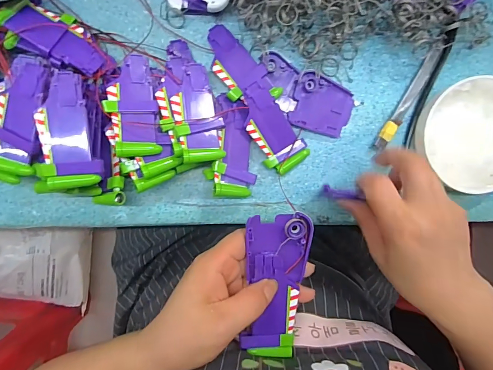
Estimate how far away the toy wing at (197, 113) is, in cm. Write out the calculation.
Opposite edges: (190, 63), (203, 163)
Real size across the line of sight ~ 9.1 cm
Apparent size = sqrt((203 - 190)**2 + (163 - 63)**2) = 101 px
Focal length ~ 320 px
Distance = focal length * real size / apparent size = 320 * 9.1 / 101 = 28.8 cm
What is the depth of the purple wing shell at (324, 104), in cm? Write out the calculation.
Opposite edges: (292, 94), (351, 114)
Real size across the line of sight ~ 6.0 cm
Apparent size = sqrt((351 - 292)**2 + (114 - 94)**2) = 62 px
Distance = focal length * real size / apparent size = 320 * 6.0 / 62 = 31.0 cm
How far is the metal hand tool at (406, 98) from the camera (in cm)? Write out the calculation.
Opposite edges: (442, 44), (376, 149)
Real size across the line of sight ~ 12.2 cm
Apparent size = sqrt((442 - 376)**2 + (149 - 44)**2) = 124 px
Distance = focal length * real size / apparent size = 320 * 12.2 / 124 = 31.5 cm
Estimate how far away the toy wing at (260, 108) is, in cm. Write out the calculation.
Opposite edges: (214, 26), (293, 168)
Real size across the line of sight ~ 15.4 cm
Apparent size = sqrt((293 - 214)**2 + (168 - 26)**2) = 162 px
Distance = focal length * real size / apparent size = 320 * 15.4 / 162 = 30.4 cm
